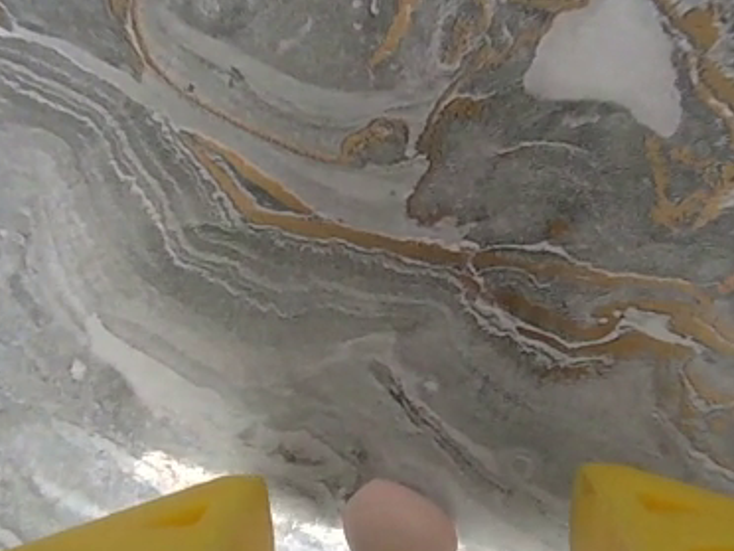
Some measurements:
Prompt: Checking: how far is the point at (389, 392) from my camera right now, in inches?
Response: 4.4 inches

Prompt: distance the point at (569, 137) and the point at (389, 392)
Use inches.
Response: 1.7 inches

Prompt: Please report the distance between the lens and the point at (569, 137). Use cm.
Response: 10.3 centimeters

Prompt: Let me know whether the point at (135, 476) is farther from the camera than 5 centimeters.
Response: Yes

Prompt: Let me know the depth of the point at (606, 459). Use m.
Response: 0.109 meters

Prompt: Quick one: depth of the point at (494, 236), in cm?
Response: 10.7 centimeters

